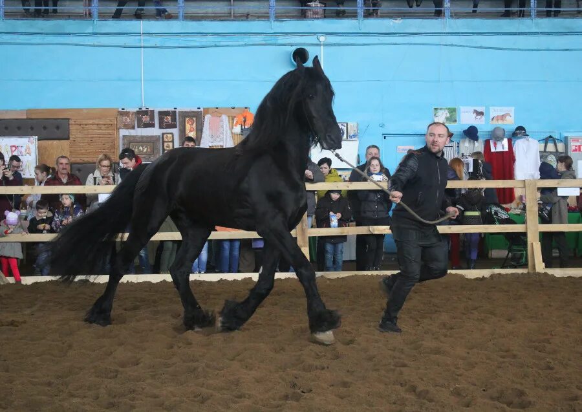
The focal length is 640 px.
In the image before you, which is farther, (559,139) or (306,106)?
(559,139)

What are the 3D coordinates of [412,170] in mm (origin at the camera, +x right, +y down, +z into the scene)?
(986, -289, 5164)

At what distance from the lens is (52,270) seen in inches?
235

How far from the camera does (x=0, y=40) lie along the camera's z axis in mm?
12086

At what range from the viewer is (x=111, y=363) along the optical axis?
4.29 metres

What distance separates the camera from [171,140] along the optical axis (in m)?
11.9

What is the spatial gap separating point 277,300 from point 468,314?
198 centimetres

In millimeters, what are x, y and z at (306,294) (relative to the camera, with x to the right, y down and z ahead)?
(120, 671, 4812)

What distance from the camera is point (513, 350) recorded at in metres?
4.59

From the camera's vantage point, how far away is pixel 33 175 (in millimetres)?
11836

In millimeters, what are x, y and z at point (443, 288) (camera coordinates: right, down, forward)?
(1778, 962, 7383)

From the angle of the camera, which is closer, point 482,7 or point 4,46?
point 4,46

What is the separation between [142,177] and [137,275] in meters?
2.53

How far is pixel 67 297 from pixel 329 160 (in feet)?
13.7

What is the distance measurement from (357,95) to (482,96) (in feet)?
8.30

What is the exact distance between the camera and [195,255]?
18.9 ft

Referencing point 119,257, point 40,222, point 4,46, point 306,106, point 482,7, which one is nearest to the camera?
point 306,106

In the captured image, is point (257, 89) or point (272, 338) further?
point (257, 89)

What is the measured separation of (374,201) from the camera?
8719 mm

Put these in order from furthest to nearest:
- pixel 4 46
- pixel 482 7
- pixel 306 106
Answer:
pixel 482 7 → pixel 4 46 → pixel 306 106

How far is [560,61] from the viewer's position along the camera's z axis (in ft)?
42.5

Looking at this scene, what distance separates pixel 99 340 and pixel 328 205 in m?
4.64

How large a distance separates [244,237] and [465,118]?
21.0ft
